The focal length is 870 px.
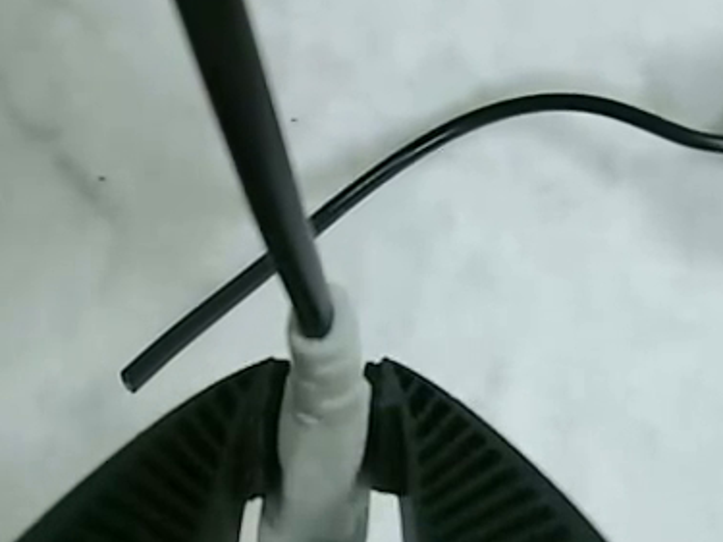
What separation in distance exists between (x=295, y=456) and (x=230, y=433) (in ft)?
0.036

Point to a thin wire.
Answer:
(467, 124)

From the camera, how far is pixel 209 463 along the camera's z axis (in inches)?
4.19

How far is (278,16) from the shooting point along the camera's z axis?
162 mm

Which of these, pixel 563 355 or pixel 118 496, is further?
pixel 563 355

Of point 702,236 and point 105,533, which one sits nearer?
point 105,533

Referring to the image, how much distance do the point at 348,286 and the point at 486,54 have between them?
0.052 meters

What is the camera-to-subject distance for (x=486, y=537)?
9.5cm

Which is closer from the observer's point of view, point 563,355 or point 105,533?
point 105,533

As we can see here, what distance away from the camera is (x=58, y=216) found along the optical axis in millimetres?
173

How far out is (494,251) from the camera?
17.2cm

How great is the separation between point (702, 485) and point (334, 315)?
0.113m

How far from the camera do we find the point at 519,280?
17.4 cm

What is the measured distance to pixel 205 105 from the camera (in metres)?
0.166

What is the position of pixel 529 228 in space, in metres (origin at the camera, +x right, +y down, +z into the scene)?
(0.033, -0.008, 0.171)

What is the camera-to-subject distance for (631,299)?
174 mm

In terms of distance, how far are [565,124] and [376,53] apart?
38mm

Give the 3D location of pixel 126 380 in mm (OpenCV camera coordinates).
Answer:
(-37, 17, 137)
